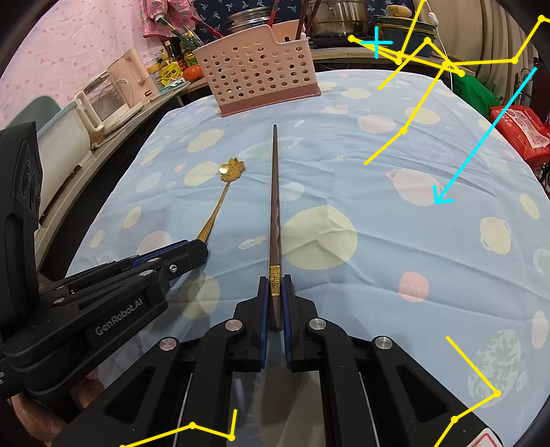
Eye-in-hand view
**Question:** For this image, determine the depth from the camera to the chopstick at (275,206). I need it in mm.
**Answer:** About 164 mm

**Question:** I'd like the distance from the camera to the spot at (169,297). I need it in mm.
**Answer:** About 143 mm

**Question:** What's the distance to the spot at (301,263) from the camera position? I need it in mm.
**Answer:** About 133 mm

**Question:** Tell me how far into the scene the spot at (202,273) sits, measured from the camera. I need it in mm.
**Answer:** About 148 mm

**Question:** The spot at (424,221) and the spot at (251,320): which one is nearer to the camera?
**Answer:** The spot at (251,320)

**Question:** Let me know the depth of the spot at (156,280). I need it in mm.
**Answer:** About 99 mm

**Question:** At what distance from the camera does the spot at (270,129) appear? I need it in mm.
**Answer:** About 254 mm

